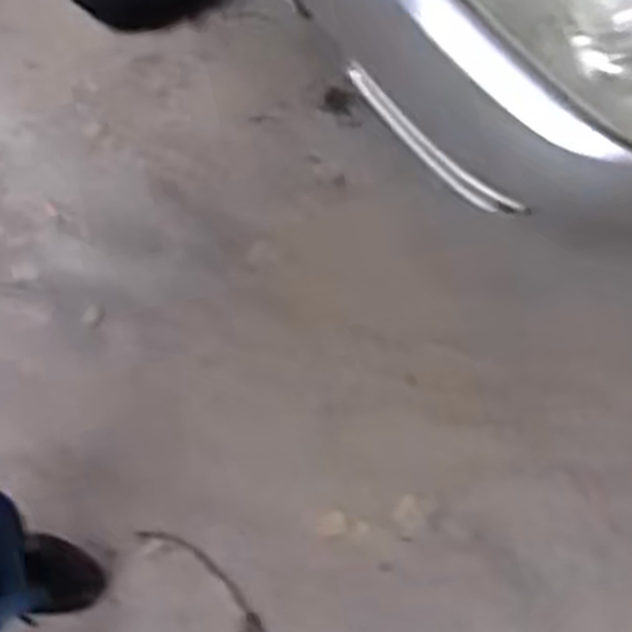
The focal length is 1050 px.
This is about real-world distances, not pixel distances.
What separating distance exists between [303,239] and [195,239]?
16.6cm

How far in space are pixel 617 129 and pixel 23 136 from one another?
0.845 metres

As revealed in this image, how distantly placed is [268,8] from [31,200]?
0.490 metres

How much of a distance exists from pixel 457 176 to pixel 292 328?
0.357 metres

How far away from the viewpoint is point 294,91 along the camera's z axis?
1645 mm

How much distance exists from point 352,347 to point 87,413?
0.404 meters

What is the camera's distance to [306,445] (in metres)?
1.561

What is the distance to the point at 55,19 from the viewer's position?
1575 millimetres

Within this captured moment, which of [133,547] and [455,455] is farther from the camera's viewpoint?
[455,455]

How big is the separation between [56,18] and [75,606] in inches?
34.35

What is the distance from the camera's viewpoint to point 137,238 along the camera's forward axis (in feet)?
5.123

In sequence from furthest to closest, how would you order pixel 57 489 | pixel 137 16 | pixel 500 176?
pixel 500 176 > pixel 57 489 > pixel 137 16

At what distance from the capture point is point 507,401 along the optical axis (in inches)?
65.16

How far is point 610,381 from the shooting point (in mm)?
1707

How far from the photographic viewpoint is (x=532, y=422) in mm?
1657

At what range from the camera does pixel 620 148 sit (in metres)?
1.167

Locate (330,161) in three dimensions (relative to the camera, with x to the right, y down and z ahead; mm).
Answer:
(22, -243, 1645)

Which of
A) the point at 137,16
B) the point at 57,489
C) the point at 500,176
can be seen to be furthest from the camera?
the point at 500,176

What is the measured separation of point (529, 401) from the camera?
166.5 centimetres

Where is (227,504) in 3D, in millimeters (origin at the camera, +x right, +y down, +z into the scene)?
(-128, 261, 1511)

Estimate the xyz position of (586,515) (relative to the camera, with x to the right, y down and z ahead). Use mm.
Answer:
(378, 278, 1632)

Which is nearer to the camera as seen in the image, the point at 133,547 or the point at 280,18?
the point at 133,547
